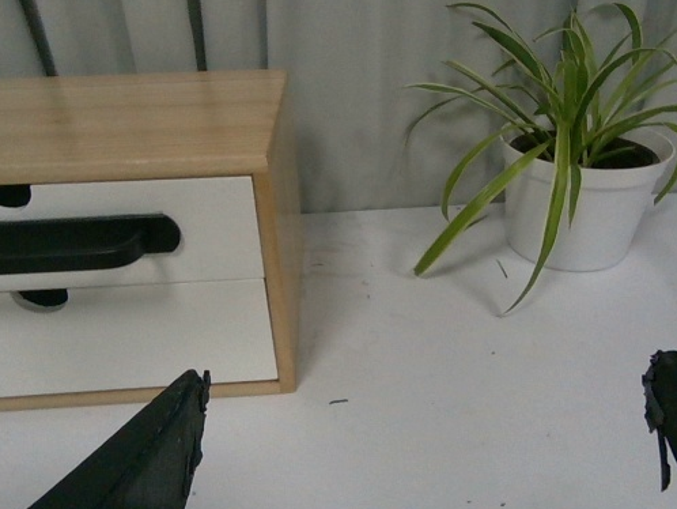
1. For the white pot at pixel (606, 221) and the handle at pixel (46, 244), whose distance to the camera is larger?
The white pot.
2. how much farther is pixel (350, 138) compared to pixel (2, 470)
234 millimetres.
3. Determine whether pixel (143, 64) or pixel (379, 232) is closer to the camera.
Pixel (143, 64).
